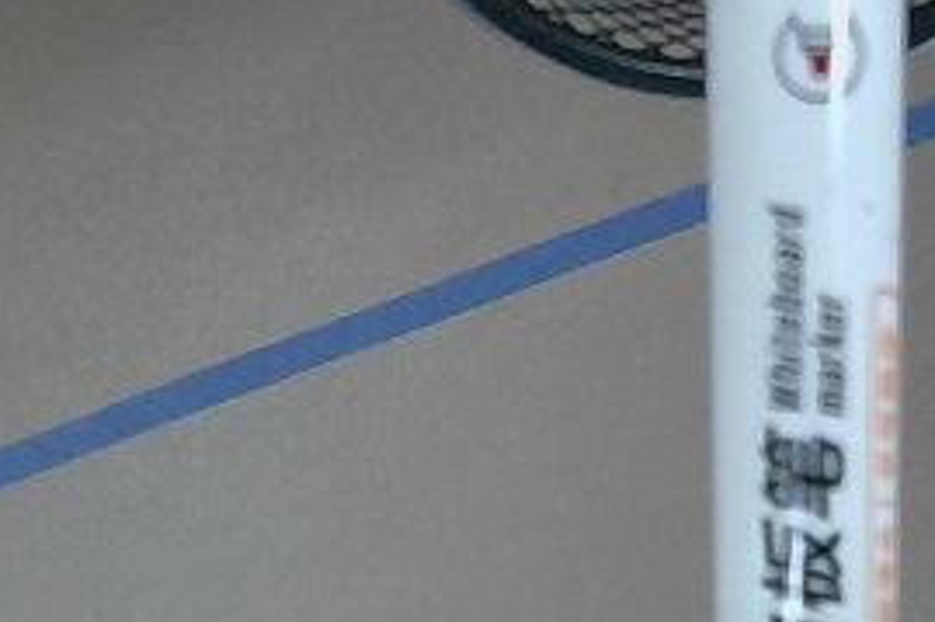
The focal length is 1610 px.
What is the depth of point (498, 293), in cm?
35.0
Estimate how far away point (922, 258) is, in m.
0.368
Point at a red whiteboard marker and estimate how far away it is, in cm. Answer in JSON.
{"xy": [808, 498], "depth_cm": 11.9}
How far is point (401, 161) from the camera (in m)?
0.320
